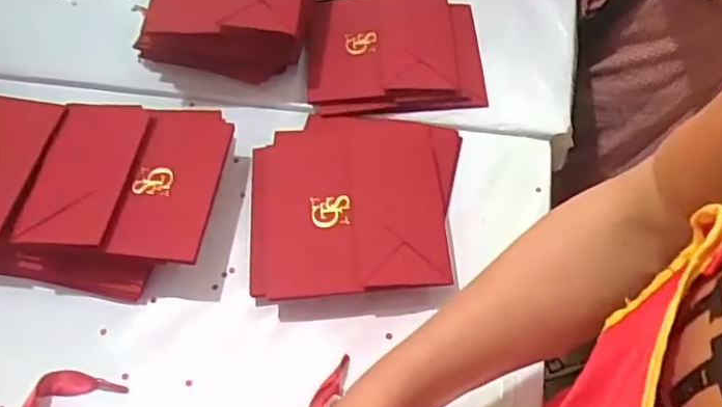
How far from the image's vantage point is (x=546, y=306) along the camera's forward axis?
0.338 meters

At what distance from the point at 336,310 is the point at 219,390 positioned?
0.340 ft

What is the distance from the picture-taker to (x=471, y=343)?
33.8cm

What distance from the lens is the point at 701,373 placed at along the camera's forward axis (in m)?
0.174

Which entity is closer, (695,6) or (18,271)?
(18,271)

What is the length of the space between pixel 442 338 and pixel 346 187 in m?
0.200

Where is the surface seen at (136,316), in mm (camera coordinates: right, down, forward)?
(-177, 89, 493)

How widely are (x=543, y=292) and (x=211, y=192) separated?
0.911 ft

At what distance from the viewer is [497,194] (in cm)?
53.2

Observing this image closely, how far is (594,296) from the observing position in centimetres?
33.6

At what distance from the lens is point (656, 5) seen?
64.4cm

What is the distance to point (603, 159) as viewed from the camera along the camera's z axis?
2.494ft

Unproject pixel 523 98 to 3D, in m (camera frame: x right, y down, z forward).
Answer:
(0.151, -0.098, 0.589)

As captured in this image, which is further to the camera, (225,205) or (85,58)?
(85,58)

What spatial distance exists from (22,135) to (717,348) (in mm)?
536

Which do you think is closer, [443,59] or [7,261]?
[7,261]

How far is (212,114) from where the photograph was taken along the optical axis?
0.556 meters

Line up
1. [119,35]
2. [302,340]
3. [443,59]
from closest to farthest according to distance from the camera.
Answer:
[302,340] < [443,59] < [119,35]

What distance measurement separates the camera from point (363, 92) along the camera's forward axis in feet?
1.893

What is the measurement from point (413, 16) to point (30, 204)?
39.7 centimetres

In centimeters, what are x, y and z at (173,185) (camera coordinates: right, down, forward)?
(-15.2, -1.5, 50.8)

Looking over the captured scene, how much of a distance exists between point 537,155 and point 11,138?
45.2 cm

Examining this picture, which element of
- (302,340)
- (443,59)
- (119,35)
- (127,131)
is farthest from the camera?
(119,35)
